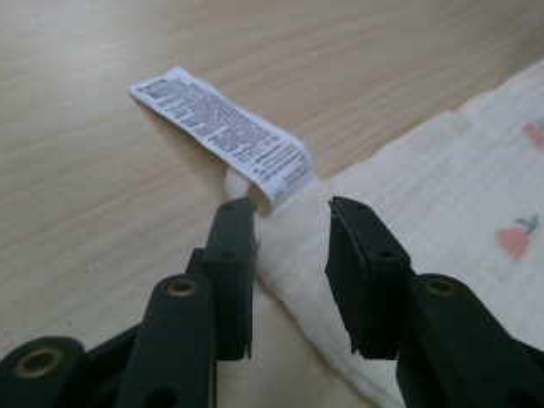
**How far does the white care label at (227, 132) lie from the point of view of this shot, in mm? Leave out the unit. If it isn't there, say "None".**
153

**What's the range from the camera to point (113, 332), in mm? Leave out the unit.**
107

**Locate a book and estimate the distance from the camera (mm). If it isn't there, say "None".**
None

